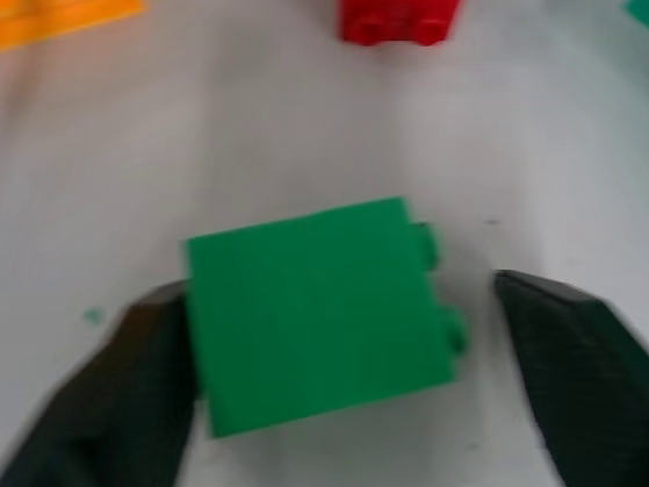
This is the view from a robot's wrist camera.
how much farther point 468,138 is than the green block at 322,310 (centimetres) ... 4
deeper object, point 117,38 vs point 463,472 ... point 117,38
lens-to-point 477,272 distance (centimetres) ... 11
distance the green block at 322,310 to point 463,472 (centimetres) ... 5
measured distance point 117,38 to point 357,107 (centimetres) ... 7
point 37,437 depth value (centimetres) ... 6
